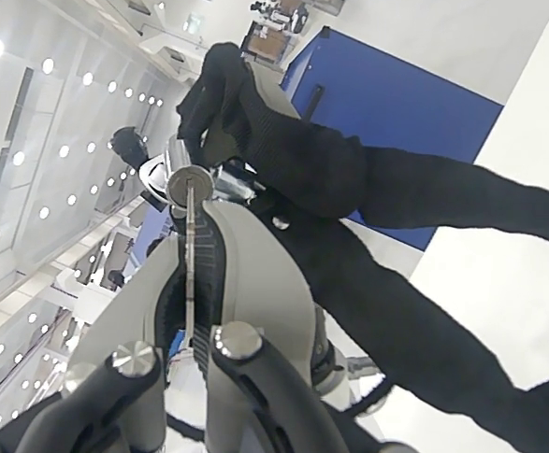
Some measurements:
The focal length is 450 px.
(1) what is distance between the spot at pixel (x=255, y=325) and the spot at pixel (x=102, y=262)
[feet] Leave out the unit.
Solution: 20.1
(2) between the spot at pixel (x=8, y=301) and the spot at pixel (x=479, y=20) which is further from camera
Solution: spot at pixel (x=8, y=301)
(3) How far back from the lens is the spot at pixel (x=255, y=325), in feet? Leave out the unit.
Solution: 0.3
(4) Not the pixel distance, the real one: how far is the spot at pixel (x=543, y=340) from the spot at pixel (x=249, y=278), in feet? Leave out the unit.
Solution: 1.4
(5) Depth reading at the spot at pixel (x=249, y=278), in feet? Leave out the unit.
Solution: 0.3
